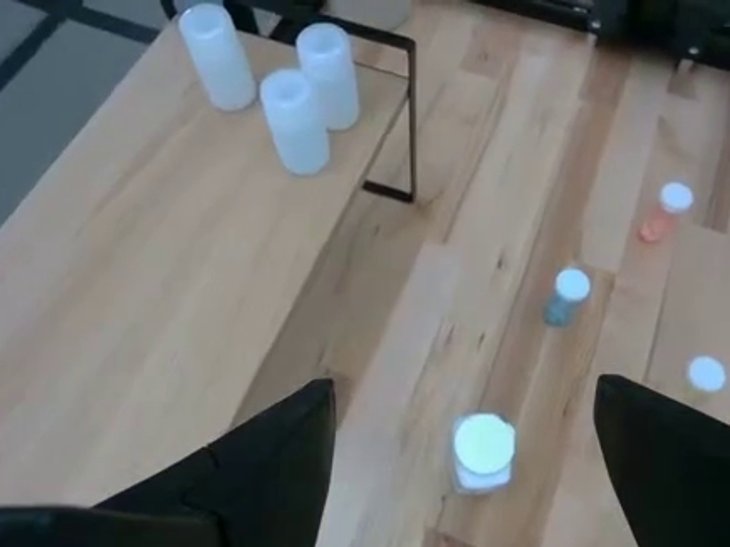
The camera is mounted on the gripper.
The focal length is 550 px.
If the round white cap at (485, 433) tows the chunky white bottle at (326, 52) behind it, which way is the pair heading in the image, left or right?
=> right
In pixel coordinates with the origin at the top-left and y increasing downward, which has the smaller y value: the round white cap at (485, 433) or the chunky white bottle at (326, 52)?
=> the chunky white bottle
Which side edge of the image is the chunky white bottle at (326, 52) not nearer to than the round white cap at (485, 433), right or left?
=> right
